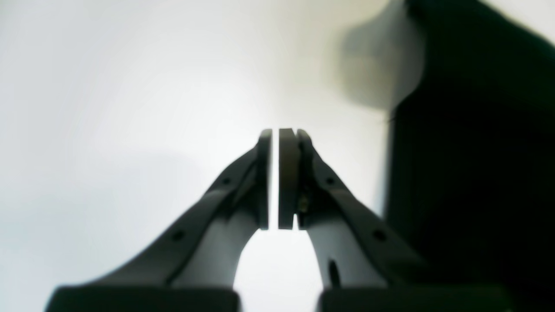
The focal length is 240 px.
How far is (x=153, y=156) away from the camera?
0.182 metres

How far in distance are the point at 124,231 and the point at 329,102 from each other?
0.599 feet

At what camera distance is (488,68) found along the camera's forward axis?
0.191 m

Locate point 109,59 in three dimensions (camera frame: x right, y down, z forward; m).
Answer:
(-0.150, -0.086, 0.203)

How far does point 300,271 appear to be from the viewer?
16.2cm

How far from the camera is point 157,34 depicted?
0.206 metres

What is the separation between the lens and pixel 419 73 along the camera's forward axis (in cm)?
19.1

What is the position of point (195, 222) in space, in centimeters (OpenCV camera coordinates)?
(-2.4, 1.8, 6.6)

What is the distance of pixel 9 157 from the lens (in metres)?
0.187

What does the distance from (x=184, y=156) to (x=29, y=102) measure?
5.84 inches

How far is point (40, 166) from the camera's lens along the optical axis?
0.184 meters

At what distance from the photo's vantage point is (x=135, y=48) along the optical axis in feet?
0.668

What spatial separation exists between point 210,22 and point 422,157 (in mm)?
209

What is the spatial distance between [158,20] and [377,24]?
0.634 ft

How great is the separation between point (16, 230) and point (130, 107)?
0.125m

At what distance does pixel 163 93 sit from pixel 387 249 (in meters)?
0.199

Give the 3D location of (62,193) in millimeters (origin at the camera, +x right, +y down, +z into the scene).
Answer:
(-169, 27, 179)

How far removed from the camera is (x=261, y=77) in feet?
0.634
